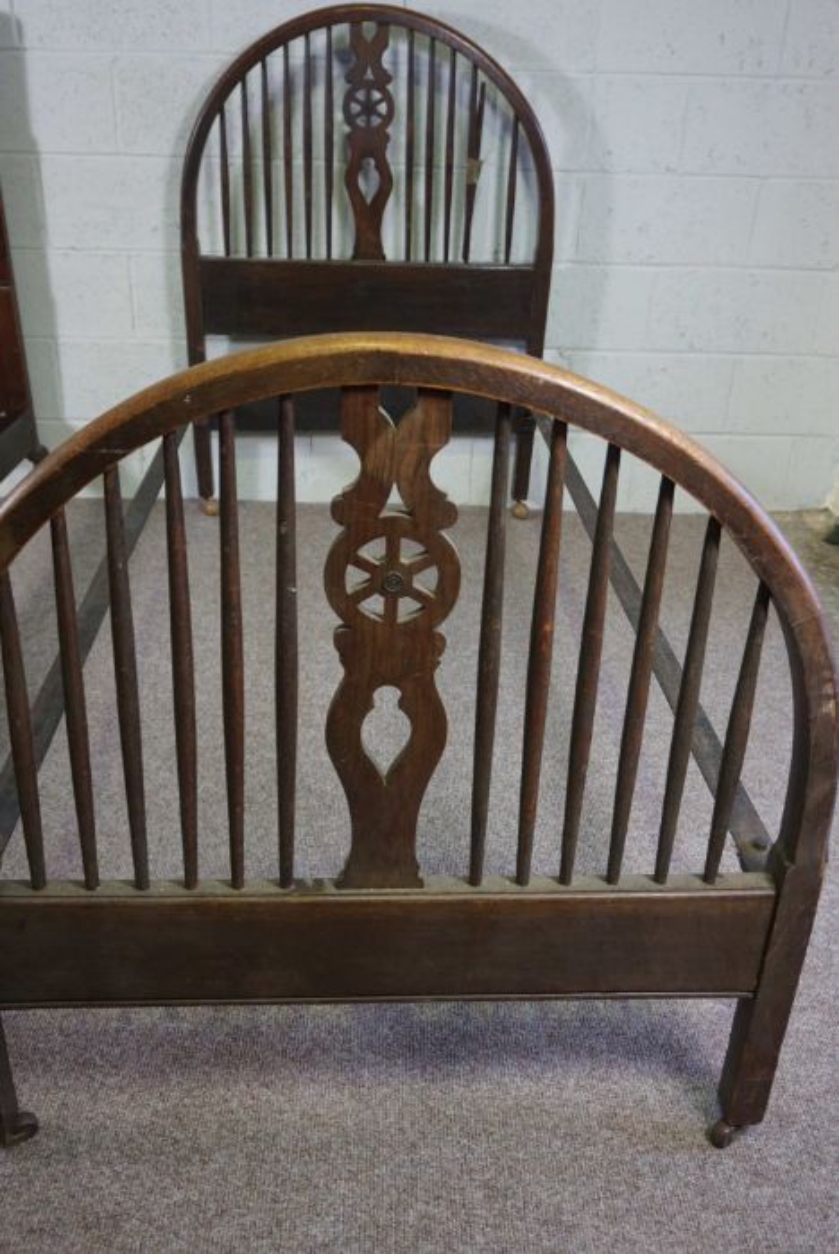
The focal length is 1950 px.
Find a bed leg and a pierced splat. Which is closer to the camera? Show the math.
Bed leg: pixel (766, 1011), depth ≈ 182.7 cm
Pierced splat: pixel (389, 624), depth ≈ 165.2 cm
Compare the depths: 165.2 < 182.7
Answer: pierced splat
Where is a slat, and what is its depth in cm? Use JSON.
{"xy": [285, 640], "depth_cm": 166.7}
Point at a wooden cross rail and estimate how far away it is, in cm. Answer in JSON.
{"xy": [671, 678], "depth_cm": 226.8}
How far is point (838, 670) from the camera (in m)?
1.661
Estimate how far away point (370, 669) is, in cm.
167.5
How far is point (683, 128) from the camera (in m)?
3.135
